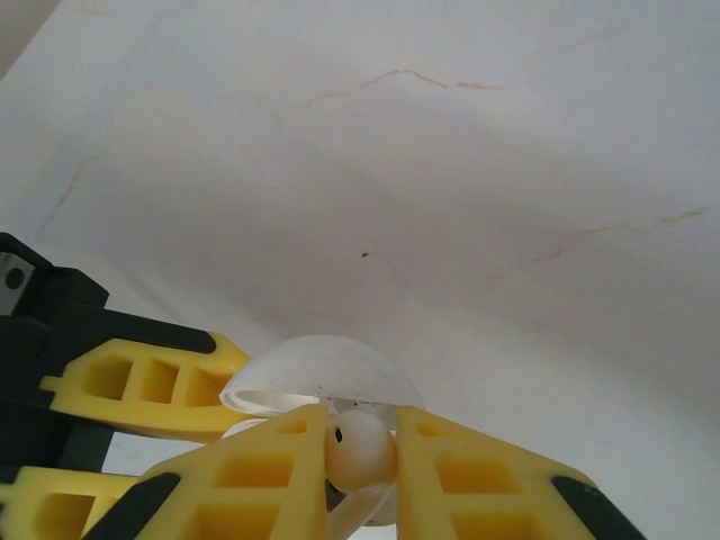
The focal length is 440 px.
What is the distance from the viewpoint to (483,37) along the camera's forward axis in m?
0.28

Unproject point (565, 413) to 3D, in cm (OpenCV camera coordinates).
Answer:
(9.6, 6.6, 20.3)

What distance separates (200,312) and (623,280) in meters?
0.24

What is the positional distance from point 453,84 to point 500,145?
0.05 metres

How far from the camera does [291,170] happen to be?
296 millimetres

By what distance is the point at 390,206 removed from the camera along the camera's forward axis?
264 millimetres

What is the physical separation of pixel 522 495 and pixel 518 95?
0.25 metres

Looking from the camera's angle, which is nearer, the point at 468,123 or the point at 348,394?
the point at 348,394

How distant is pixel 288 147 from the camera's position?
0.993 feet

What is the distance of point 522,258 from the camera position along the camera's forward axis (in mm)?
230

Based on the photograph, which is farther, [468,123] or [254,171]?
[254,171]

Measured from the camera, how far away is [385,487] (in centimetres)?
8.5

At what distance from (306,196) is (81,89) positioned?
279 millimetres

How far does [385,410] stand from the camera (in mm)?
97

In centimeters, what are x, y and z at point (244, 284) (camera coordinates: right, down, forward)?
(-7.2, 0.9, 28.3)

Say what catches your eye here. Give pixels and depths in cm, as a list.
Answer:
- earbud [360,447]: 8.3 cm

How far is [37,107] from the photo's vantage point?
0.42 meters
